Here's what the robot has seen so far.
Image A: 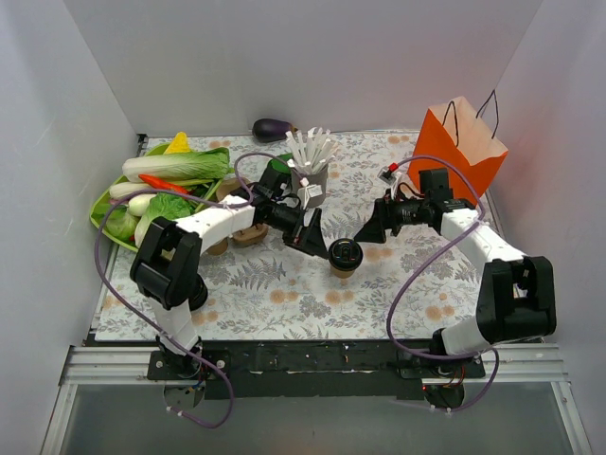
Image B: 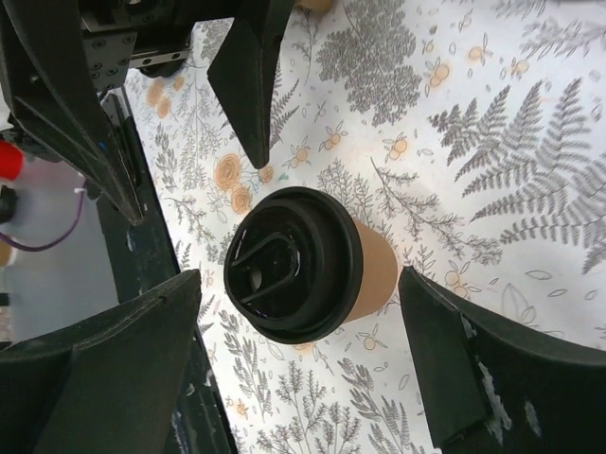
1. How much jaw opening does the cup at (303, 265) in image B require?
about 7.9 cm
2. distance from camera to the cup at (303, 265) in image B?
about 19.1 cm
